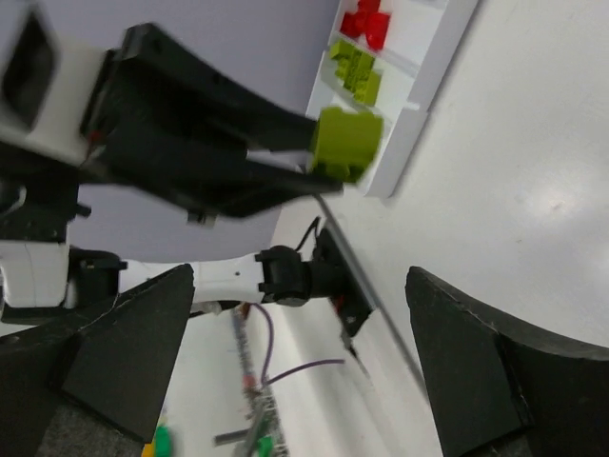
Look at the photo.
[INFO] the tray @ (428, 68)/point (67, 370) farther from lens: the tray @ (428, 68)
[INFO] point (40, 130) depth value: 163 millimetres
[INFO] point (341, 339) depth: 647 millimetres
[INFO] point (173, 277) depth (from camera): 130 millimetres
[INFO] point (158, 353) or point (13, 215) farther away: point (13, 215)
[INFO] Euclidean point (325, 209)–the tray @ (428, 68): 333 millimetres
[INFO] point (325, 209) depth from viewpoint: 702 millimetres
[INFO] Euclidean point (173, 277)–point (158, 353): 26 millimetres
